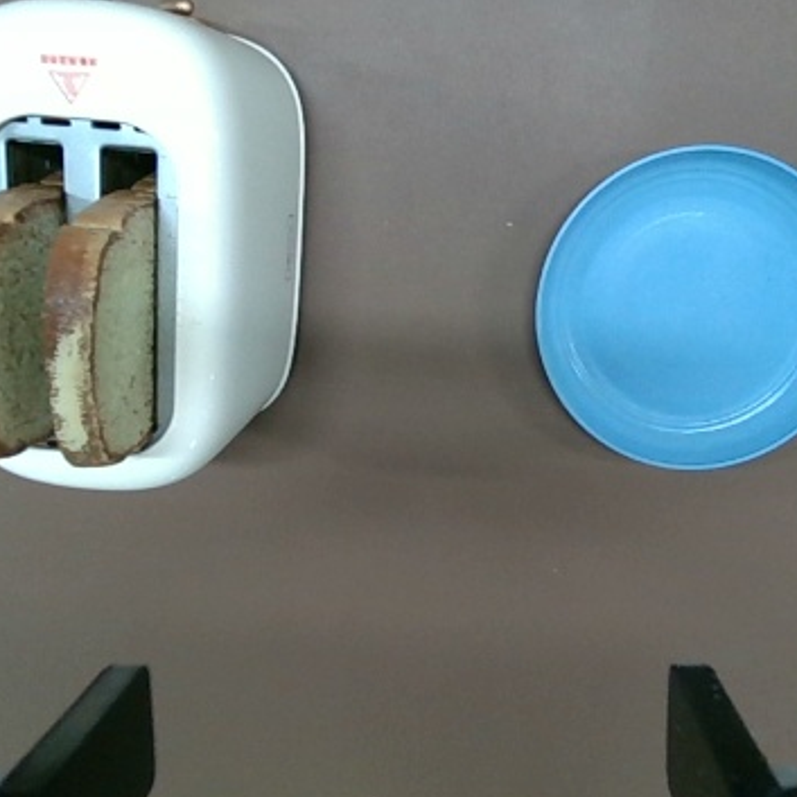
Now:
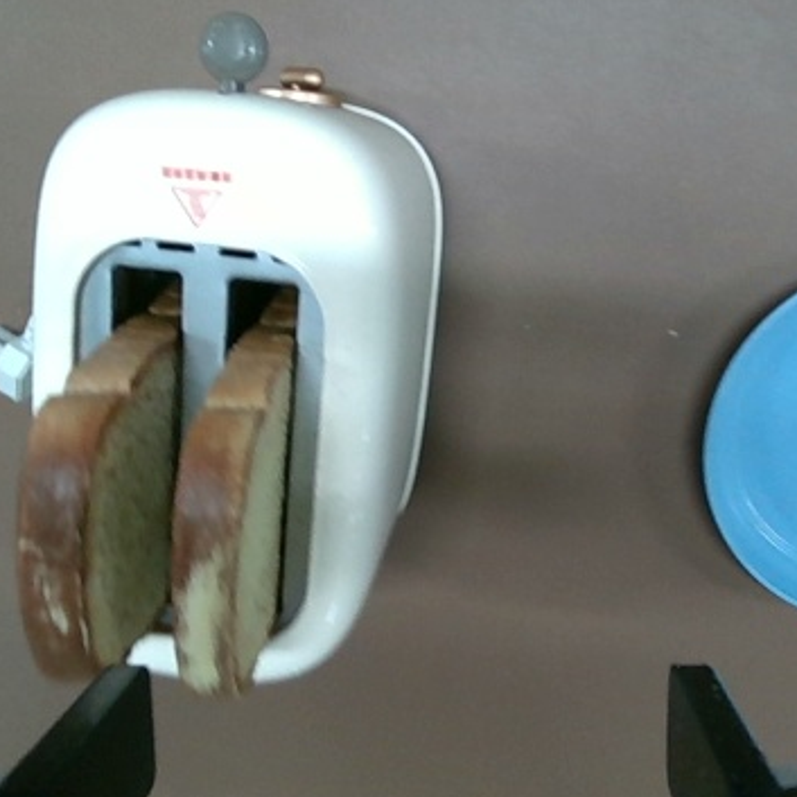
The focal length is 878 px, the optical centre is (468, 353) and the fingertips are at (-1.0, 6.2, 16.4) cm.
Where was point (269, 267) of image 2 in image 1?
[132, 136]
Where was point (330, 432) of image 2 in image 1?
[186, 269]
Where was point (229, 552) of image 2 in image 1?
[87, 326]
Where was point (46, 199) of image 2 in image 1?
out of view
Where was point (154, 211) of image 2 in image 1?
[36, 90]
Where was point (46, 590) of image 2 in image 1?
out of view
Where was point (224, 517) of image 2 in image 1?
[82, 299]
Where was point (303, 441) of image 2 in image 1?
[166, 280]
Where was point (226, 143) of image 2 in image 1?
[92, 35]
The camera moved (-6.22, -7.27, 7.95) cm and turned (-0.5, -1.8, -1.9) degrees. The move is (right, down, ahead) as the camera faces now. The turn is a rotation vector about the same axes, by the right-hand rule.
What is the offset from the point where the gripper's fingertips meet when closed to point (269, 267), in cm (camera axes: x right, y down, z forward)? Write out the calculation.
Same point in image 1: (132, 136)
Lens distortion: small
With the camera's turn undone = (132, 136) rotated by (0.5, 1.8, 1.9) degrees = (170, 120)
Shift in y = 120 − 267 = -147 px
Pixels from centre = 120 − 353 = -233 px
Depth = (focal length × move down − pixels from centre × move ahead) ÷ shift = (878 × (-7.27) − (-233) × 7.95) ÷ (-147) = (-6383.06 − (-1852.35)) ÷ (-147) = -4530.71 ÷ (-147) = 30.8 cm
Right of the camera = (x − centre x) × depth ÷ focal length = (269 − 468) × 30.8 ÷ 878 = -7.0 cm
Down from the camera = (y − centre y) × depth ÷ focal length = (267 − 353) × 30.8 ÷ 878 = -3.0 cm
From the fingertips = (right, down, depth) − fingertips = (-7.0, -3.0, 30.8) − (-1.0, 6.2, 16.4) = (-6.0, -9.2, 14.4) cm
Between the fingers? no
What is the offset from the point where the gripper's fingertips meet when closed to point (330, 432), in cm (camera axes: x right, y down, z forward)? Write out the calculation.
Same point in image 1: (186, 269)
Lens distortion: small
With the camera's turn undone = (186, 269) rotated by (0.5, 1.8, 1.9) degrees = (219, 253)
Shift in y = 253 − 432 = -179 px
Pixels from centre = 253 − 353 = -100 px
Depth = (focal length × move down − pixels from centre × move ahead) ÷ shift = (878 × (-7.27) − (-100) × 7.95) ÷ (-179) = (-6383.06 − (-795)) ÷ (-179) = -5588.06 ÷ (-179) = 31.2 cm
Right of the camera = (x − centre x) × depth ÷ focal length = (330 − 468) × 31.2 ÷ 878 = -4.9 cm
Down from the camera = (y − centre y) × depth ÷ focal length = (432 − 353) × 31.2 ÷ 878 = 2.8 cm
From the fingertips = (right, down, depth) − fingertips = (-4.9, 2.8, 31.2) − (-1.0, 6.2, 16.4) = (-3.9, -3.4, 14.8) cm
Between the fingers? no
